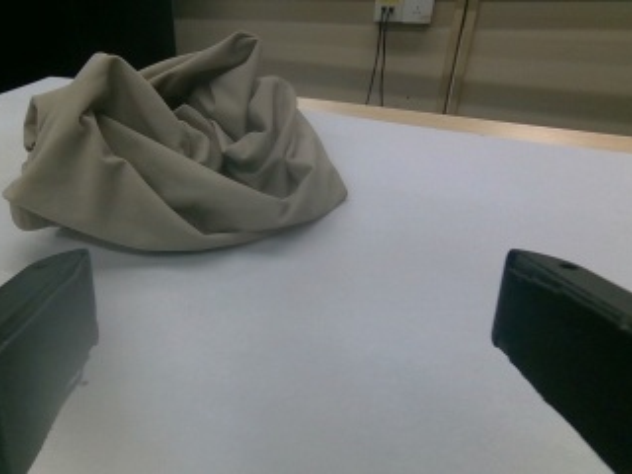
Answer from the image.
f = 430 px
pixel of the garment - 172,147
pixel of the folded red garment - not in this picture
